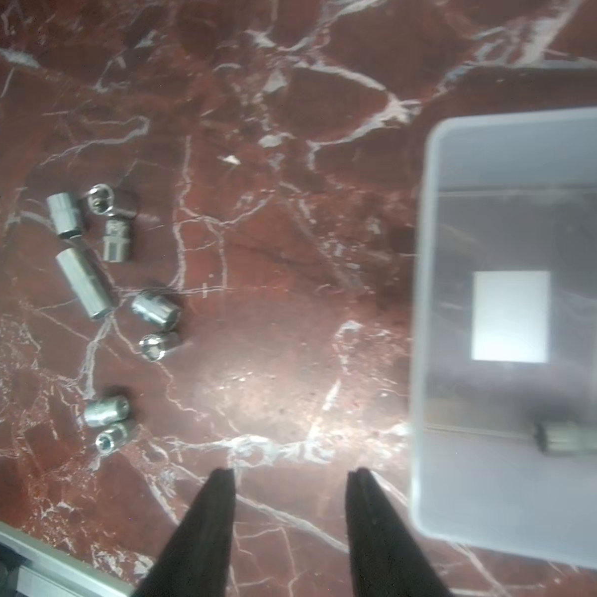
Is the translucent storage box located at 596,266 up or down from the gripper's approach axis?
Move the gripper up.
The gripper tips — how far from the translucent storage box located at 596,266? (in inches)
Looks like 7.3 inches.
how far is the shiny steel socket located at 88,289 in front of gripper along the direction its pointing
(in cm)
Something like 14.1 centimeters.
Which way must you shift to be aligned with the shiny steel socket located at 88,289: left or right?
Should be left.
